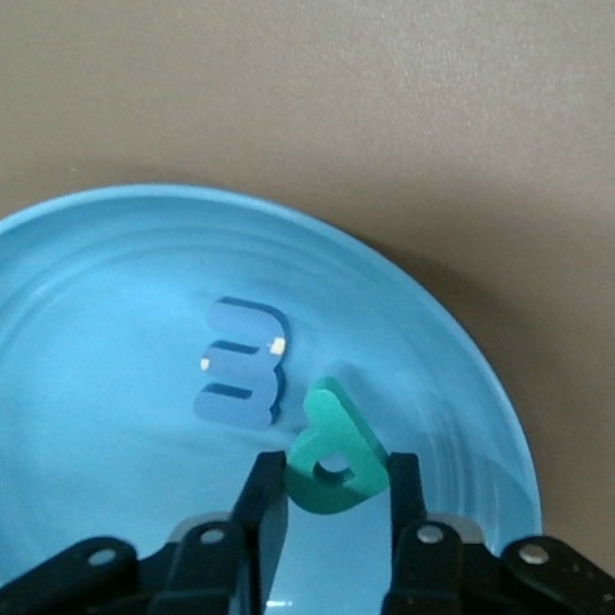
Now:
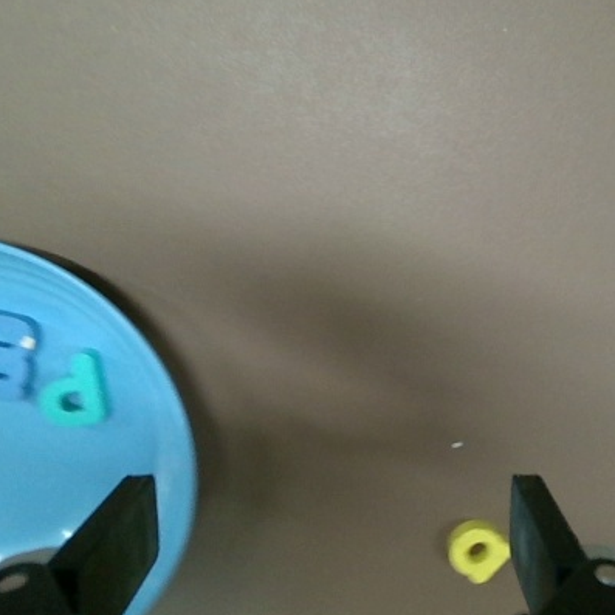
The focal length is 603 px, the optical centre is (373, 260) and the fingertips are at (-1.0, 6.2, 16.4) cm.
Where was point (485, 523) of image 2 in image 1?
out of view
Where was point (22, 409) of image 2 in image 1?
[268, 440]
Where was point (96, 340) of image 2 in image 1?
[373, 341]
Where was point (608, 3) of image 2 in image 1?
out of view
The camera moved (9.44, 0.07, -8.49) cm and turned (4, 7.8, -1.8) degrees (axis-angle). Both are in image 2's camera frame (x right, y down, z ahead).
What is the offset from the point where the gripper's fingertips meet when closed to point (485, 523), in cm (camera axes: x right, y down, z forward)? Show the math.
Match in image 1: out of view, so can't triangulate
Depth by eye ~ 28.3 cm
Right of the camera = (x - centre x) * depth / focal length = (485 - 373) * 28.3 / 603 = 5.3 cm
Down from the camera = (y - centre y) * depth / focal length = (523 - 260) * 28.3 / 603 = 12.3 cm
Offset = (right, down, depth) - fingertips = (5.3, 12.3, 28.3) - (-1.0, 6.2, 16.4) = (6.3, 6.1, 11.9) cm
Between the fingers? no
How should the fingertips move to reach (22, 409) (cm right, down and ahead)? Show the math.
Match in image 1: (268, 440)
Lens distortion: small
Corrected for the turn = (268, 440) rotated by (-4, -7.8, 1.8) degrees = (170, 489)
Shift in x = 170 - 22 = 148 px
Pixels from centre = 170 - 373 = -203 px
Depth = (focal length * move right - pixels from centre * move ahead) / shift = (603 * 9.44 - (-203) * (-8.49)) / 148 = (5692.32 - 1723.47) / 148 = 3968.85 / 148 = 26.8 cm
Right of the camera ~ -15.8 cm
Down from the camera ~ 6.7 cm
Offset = (right, down, depth) - fingertips = (-15.8, 6.7, 26.8) - (-1.0, 6.2, 16.4) = (-14.8, 0.5, 10.4) cm
Between the fingers? no
